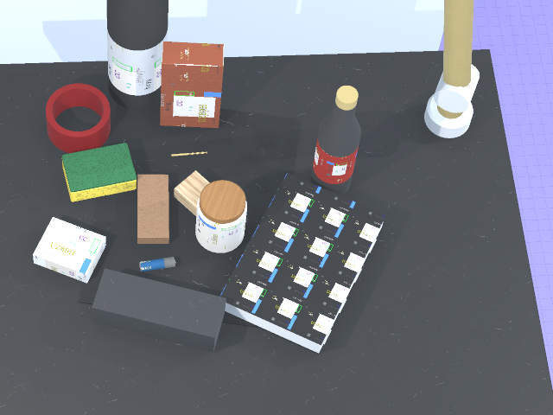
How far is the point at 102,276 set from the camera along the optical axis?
7.703ft

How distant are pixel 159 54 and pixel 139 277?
335mm

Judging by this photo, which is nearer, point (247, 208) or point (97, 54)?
point (247, 208)

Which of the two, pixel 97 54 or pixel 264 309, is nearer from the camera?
pixel 264 309

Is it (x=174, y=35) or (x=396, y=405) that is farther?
(x=174, y=35)

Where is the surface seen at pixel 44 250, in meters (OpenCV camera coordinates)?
(-0.330, 0.061, 2.383)

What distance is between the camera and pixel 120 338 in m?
2.356

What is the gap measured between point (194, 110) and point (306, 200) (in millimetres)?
218

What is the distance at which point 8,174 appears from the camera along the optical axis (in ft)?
8.126

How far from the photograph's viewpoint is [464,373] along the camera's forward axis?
2369mm

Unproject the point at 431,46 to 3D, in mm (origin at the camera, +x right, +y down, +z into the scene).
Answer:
(285, -296, 3084)

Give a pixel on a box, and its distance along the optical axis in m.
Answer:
(153,209), 2.438 m

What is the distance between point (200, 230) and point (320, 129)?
225 millimetres

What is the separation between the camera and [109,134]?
8.279ft

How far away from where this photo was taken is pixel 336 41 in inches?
119.81

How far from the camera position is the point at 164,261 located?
2404mm

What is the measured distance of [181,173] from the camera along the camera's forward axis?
249.6cm

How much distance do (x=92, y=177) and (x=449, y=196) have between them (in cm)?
53.4

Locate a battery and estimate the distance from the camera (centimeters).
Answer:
[157,264], 240.2 centimeters
